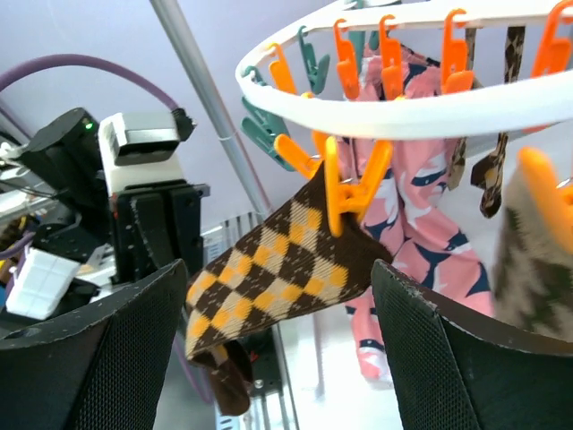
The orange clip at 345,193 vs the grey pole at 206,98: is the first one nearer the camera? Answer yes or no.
Yes.
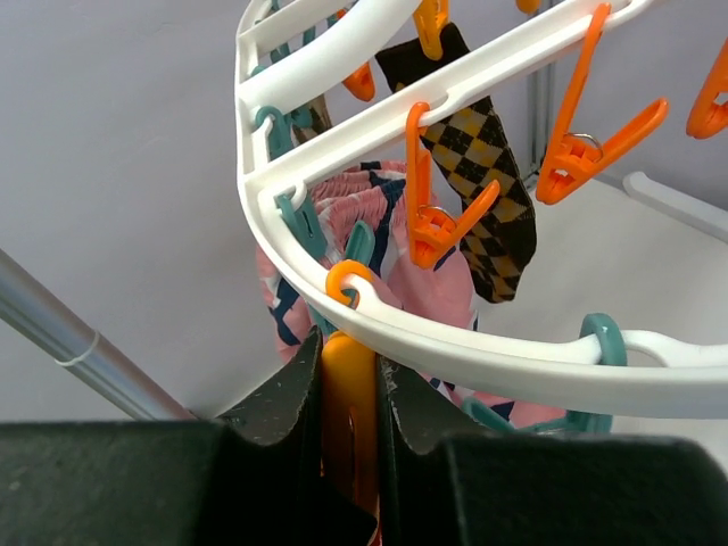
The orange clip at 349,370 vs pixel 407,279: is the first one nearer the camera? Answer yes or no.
Yes.
